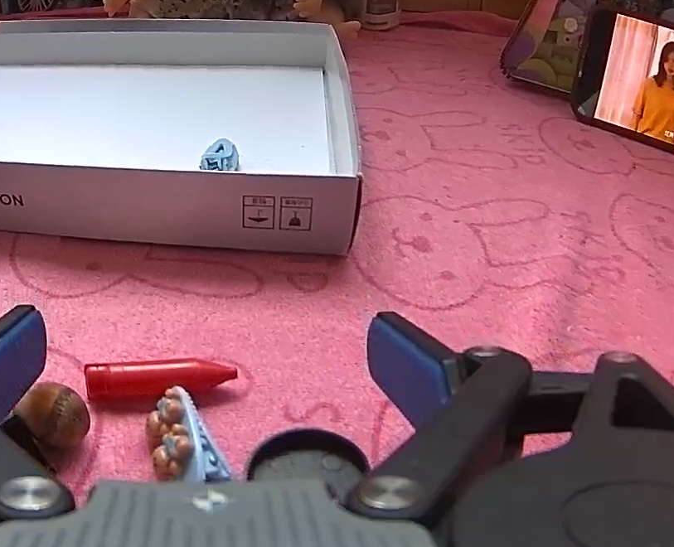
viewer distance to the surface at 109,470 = 16 cm
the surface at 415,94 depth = 40 cm
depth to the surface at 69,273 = 22 cm
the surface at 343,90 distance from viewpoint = 31 cm
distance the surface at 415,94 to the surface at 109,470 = 32 cm
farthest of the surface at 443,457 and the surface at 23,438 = the surface at 23,438
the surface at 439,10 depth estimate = 56 cm
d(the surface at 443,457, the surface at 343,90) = 26 cm
